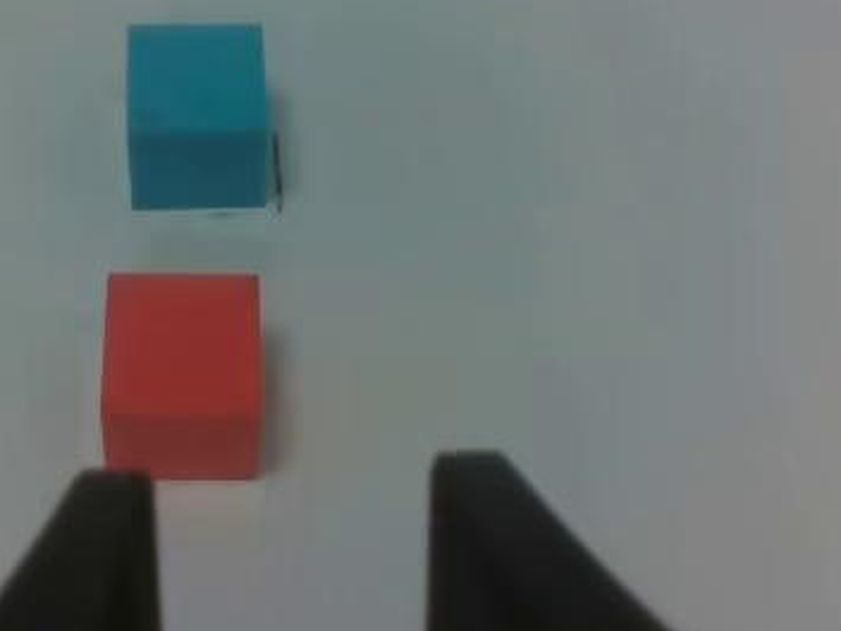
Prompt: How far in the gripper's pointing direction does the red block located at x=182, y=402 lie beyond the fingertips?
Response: I'd say 8.3 in.

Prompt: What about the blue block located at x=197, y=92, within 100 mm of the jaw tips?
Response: No.

